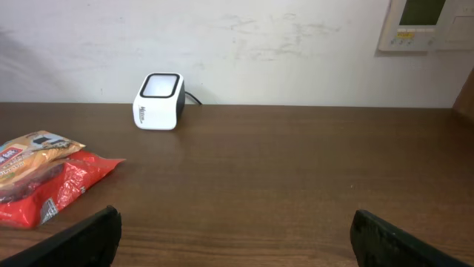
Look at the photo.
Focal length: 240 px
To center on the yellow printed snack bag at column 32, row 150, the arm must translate left.
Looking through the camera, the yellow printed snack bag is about 36.1 cm away.
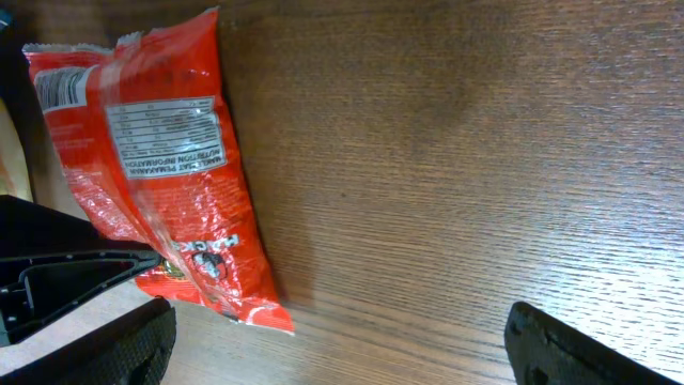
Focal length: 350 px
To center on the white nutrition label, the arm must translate left.
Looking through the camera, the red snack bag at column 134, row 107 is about 14.7 cm away.
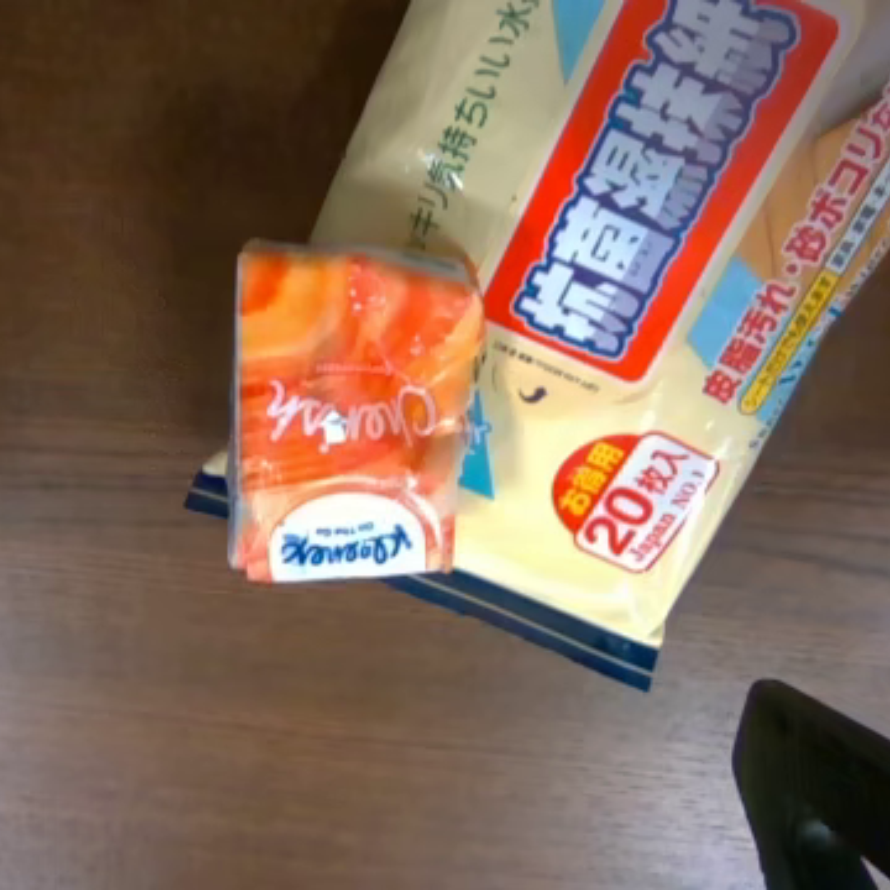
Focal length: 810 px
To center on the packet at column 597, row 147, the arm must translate right.
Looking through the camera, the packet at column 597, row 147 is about 17.7 cm away.
